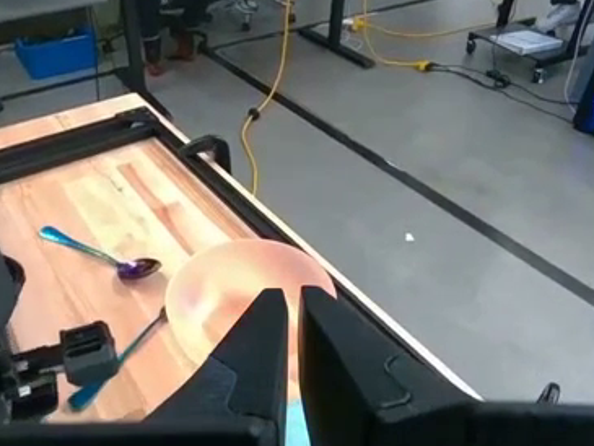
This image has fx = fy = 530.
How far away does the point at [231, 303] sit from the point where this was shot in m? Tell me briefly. The depth at the point at [231, 303] is 0.606 metres.
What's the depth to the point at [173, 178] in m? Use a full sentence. The camera is separated from the point at [173, 178] by 0.801 metres.
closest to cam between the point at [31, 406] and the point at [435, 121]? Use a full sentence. For the point at [31, 406] versus the point at [435, 121], closer to the camera is the point at [31, 406].
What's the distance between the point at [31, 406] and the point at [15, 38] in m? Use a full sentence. The estimated distance from the point at [15, 38] to the point at [31, 406] is 0.929 metres.
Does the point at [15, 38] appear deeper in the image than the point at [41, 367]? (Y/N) Y
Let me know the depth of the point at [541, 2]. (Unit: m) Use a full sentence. In camera coordinates, the point at [541, 2] has a depth of 4.041 metres.
